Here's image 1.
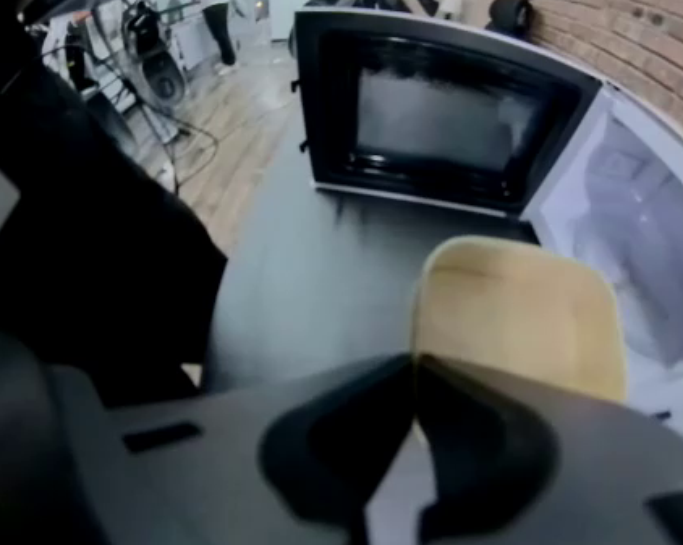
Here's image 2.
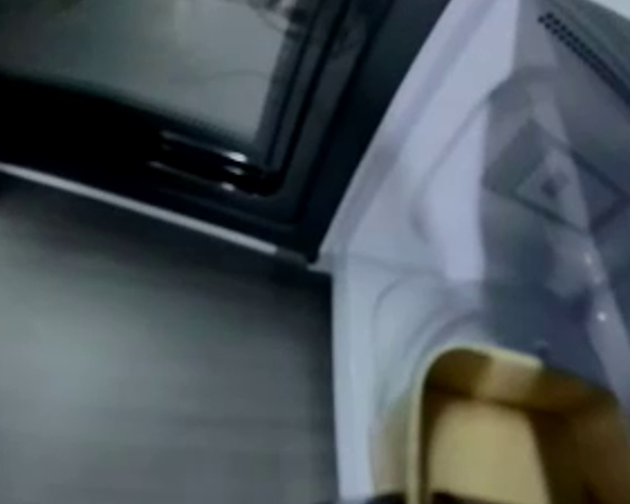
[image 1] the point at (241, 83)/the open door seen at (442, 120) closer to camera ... The open door seen at (442, 120)
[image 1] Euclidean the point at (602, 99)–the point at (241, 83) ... 368.3cm
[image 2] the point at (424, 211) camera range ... 21.1cm
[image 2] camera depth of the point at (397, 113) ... 16.6cm
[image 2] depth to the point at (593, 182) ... 19.7cm
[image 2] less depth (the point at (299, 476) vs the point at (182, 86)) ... The point at (299, 476)
